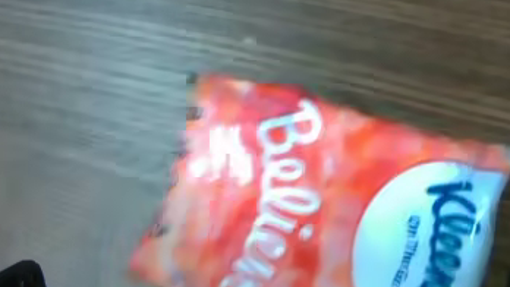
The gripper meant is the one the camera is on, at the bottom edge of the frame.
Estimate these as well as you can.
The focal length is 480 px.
Operator: Say how the jaws should travel, in their own frame, to arrive at the small red packet near (x=320, y=236).
Robot: right: 0.9 centimetres; up: 1.0 centimetres; forward: 0.3 centimetres
